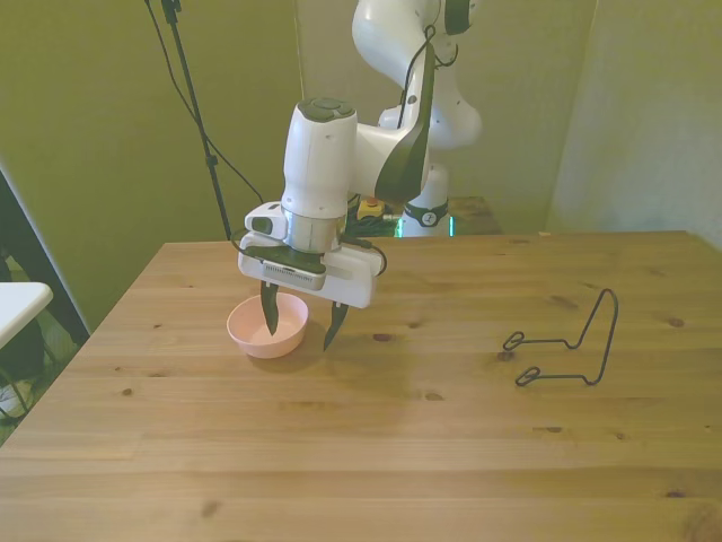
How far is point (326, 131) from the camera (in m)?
0.508
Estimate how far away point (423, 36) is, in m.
0.652
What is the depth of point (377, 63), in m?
0.689
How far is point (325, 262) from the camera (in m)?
0.606
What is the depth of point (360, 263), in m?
0.589
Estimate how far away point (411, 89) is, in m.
0.632
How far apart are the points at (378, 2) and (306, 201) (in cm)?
33.3
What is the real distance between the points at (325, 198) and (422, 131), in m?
0.171
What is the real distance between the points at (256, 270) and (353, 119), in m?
0.252
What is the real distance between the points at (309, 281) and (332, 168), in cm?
16.9
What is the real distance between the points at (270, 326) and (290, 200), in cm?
22.1
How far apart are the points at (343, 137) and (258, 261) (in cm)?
21.9
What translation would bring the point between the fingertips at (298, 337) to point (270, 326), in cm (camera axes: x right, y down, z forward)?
-4.2, -1.7, -0.8
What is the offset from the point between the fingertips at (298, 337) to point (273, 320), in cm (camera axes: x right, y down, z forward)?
-3.6, -2.8, -1.3
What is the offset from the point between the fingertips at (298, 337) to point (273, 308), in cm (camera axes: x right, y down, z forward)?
-3.4, -4.6, -2.4
